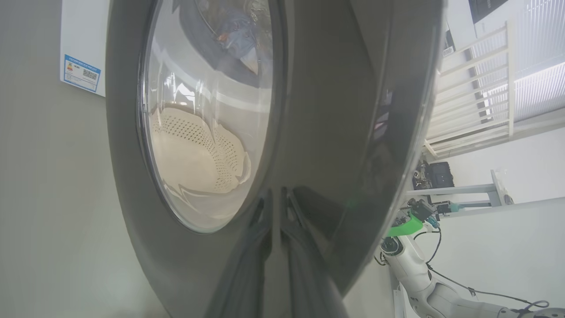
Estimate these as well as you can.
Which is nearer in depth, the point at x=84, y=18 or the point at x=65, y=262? The point at x=84, y=18.
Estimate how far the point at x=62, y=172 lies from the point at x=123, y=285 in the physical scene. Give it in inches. ~11.2 inches.
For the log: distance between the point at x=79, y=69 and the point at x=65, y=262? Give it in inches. ~15.6 inches.
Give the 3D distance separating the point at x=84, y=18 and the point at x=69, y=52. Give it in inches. ~4.1 inches.
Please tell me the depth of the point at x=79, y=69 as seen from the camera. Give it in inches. ~16.6 inches.
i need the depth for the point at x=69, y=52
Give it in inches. ~15.0 inches.
